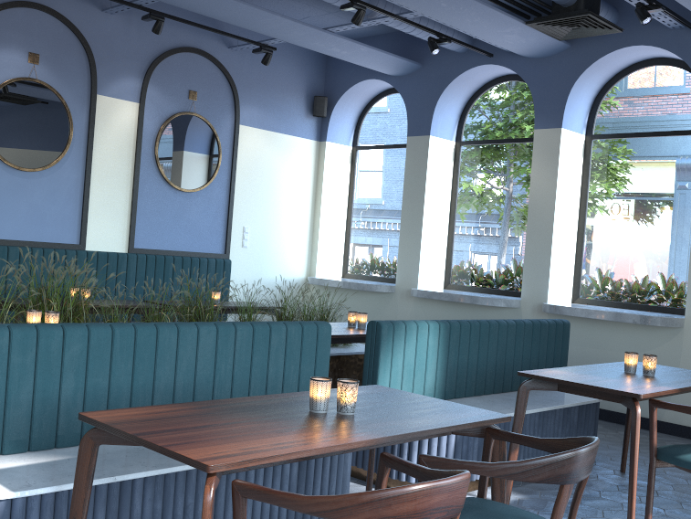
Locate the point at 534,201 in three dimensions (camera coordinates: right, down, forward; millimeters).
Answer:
(1849, -568, 7972)

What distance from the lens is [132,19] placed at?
8.10 metres

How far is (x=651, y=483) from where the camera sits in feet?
13.5

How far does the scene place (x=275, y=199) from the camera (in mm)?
9617

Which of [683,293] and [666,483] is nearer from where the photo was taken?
[666,483]

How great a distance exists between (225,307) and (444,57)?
3.71 meters

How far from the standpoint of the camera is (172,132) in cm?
851

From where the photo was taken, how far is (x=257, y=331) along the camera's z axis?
396 centimetres

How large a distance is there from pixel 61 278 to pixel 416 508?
13.9 ft

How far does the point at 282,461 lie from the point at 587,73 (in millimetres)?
6267

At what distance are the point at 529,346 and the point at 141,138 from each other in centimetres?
457

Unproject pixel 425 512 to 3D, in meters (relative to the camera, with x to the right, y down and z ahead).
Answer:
(0.20, 0.62, 1.98)

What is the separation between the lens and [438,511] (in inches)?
79.1

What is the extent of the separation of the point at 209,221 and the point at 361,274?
2.19m

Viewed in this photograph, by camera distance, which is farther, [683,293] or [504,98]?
[504,98]

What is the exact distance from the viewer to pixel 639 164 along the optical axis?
777 cm

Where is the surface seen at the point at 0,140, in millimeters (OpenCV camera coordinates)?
(-3099, -1070, 7203)

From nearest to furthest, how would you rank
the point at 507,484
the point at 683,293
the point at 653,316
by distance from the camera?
1. the point at 507,484
2. the point at 653,316
3. the point at 683,293

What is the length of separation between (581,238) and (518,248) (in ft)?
2.40

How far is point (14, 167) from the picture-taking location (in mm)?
7293

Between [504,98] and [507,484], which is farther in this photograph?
[504,98]

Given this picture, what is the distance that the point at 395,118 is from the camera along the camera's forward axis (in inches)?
390

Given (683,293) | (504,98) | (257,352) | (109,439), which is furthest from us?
(504,98)
